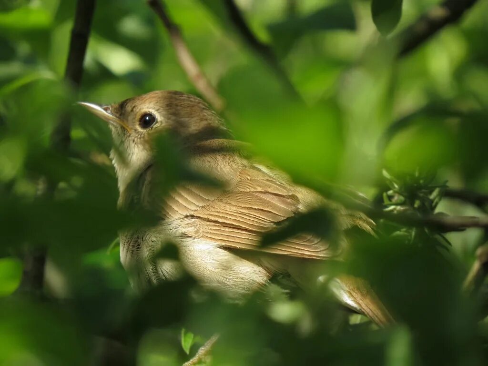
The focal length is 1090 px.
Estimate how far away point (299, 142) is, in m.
0.210
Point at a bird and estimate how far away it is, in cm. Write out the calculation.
Pixel: (220, 207)
Edges: (78, 102), (391, 322)
Size in the image = sqrt((391 - 78)^2 + (322 - 102)^2) = 383 px
Physical size: about 14.3 cm
Distance = focal length * physical size / size in the image = 1090 * 14.3 / 383 = 40.7 cm
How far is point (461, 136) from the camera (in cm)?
21.4
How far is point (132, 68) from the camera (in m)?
0.466
